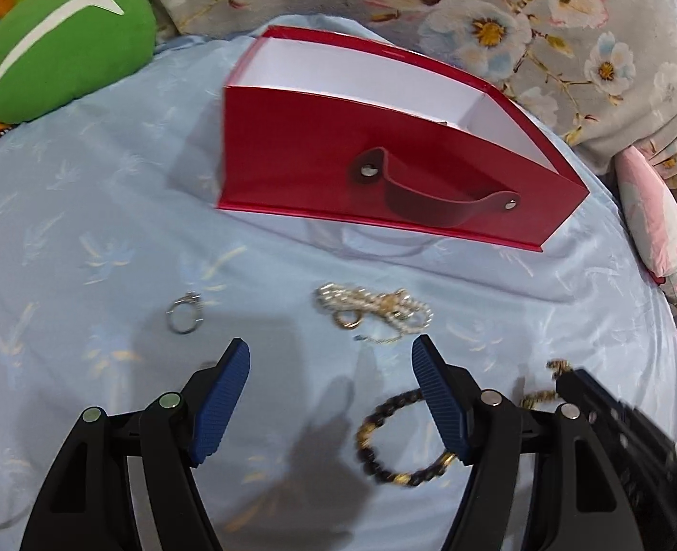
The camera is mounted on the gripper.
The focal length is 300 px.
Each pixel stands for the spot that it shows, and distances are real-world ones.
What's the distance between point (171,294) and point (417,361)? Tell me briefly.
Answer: 136 mm or so.
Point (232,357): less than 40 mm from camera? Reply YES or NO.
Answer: NO
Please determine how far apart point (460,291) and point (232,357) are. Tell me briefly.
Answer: Somewhere around 169 mm.
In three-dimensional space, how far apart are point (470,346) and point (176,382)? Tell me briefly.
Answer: Best guess: 180 mm.
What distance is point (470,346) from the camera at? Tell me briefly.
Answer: Roughly 182 mm.
